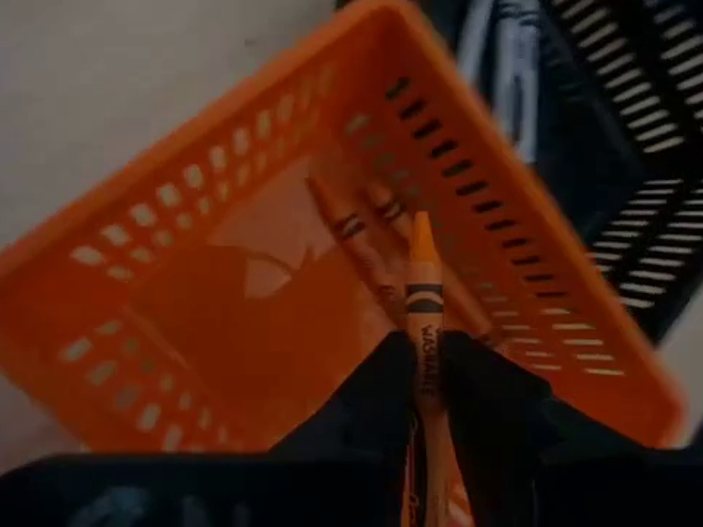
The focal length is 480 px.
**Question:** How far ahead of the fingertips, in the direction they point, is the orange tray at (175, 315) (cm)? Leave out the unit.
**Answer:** 3.4

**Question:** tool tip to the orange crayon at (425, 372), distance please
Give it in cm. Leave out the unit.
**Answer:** 1.5

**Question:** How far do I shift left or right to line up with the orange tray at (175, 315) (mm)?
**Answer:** 75 left

